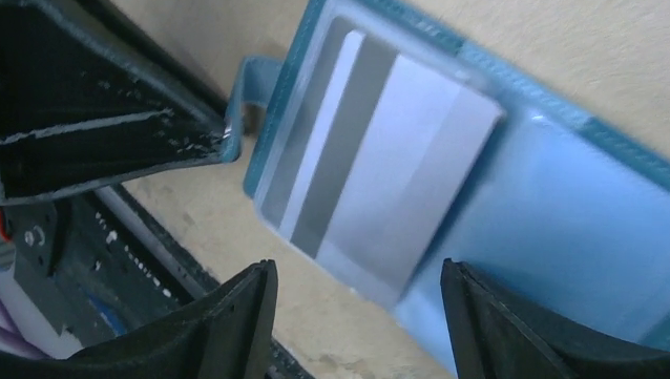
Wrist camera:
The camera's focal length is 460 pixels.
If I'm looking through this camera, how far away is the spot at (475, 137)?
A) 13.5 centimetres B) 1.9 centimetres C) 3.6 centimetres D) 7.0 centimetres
A) 13.5 centimetres
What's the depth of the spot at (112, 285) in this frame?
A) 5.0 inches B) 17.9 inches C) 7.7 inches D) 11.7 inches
D) 11.7 inches
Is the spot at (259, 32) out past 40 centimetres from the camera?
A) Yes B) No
B) No
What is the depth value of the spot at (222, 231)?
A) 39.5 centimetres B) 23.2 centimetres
B) 23.2 centimetres
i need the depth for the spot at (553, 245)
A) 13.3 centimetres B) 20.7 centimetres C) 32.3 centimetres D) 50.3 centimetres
A) 13.3 centimetres
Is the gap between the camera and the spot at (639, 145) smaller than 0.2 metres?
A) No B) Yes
B) Yes
